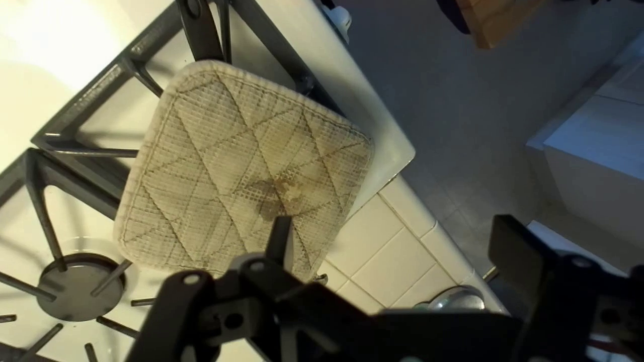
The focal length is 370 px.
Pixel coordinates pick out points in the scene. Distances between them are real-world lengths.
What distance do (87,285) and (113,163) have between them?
144 mm

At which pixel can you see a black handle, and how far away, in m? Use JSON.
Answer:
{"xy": [202, 32], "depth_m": 0.273}

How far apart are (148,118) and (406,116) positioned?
4.322 ft

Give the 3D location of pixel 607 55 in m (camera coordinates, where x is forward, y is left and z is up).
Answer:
(1.807, -1.381, 0.629)

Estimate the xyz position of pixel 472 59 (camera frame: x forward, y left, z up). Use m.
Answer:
(1.560, -0.626, 0.527)

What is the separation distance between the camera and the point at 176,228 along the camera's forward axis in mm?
313

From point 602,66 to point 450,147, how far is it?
35.47 inches

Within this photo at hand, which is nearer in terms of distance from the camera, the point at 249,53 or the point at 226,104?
the point at 226,104

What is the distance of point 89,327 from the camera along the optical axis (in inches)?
17.83

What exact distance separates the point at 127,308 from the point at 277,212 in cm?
26.6

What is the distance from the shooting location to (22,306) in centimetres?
41.0

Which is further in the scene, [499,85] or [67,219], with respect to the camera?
[499,85]

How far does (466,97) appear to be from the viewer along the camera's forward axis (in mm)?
1628

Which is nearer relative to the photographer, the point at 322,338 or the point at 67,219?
the point at 322,338

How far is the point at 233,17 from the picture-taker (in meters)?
0.35

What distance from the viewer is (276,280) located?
0.356 ft

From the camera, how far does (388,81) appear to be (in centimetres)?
146.8

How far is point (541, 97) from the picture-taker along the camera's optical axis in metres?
1.77
